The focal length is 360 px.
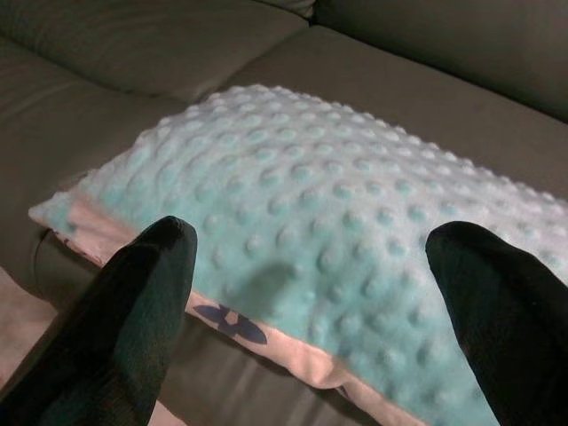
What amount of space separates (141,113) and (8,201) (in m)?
0.16

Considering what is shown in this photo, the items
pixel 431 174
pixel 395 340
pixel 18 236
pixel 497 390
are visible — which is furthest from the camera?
pixel 18 236

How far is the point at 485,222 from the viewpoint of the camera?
0.654ft

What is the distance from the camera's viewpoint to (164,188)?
21.4 cm

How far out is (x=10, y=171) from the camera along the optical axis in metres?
0.33

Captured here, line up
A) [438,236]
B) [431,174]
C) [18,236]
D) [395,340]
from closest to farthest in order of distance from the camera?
1. [438,236]
2. [395,340]
3. [431,174]
4. [18,236]

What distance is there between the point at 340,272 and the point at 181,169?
4.46 inches

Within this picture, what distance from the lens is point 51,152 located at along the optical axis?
0.35 metres

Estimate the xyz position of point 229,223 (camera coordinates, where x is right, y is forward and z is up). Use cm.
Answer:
(-3.0, 20.2, -0.6)

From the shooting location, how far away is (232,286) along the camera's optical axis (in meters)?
0.20

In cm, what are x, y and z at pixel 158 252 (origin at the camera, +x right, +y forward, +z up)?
(-2.7, 7.8, -0.9)

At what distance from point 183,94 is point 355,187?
0.33 m

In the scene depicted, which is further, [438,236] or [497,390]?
[438,236]

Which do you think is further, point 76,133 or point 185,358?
point 76,133

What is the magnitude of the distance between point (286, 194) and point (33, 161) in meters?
0.28

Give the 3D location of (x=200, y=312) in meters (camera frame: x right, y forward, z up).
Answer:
(-0.048, 0.206, -0.058)

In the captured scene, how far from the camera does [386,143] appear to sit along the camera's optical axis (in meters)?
0.25

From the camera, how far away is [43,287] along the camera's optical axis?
31.4 centimetres

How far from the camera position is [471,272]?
84 millimetres

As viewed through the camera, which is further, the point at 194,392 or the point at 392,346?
the point at 194,392

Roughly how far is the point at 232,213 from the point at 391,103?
1.096 ft

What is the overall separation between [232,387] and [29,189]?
0.842 ft

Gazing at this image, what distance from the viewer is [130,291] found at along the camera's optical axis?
0.07 meters
